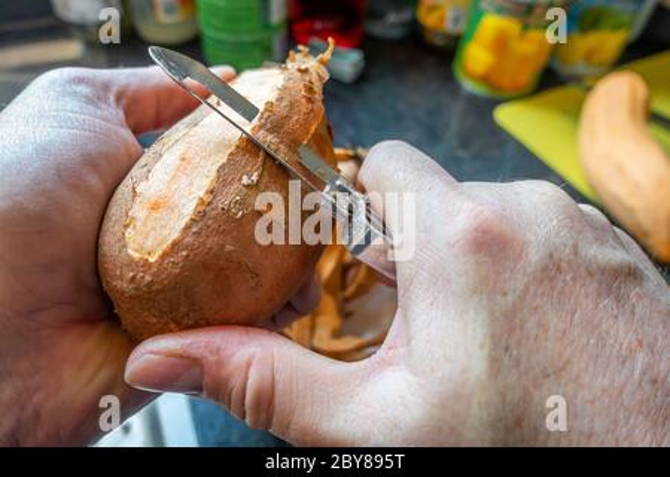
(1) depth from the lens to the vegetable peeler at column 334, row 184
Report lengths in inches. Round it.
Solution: 12 in or so.
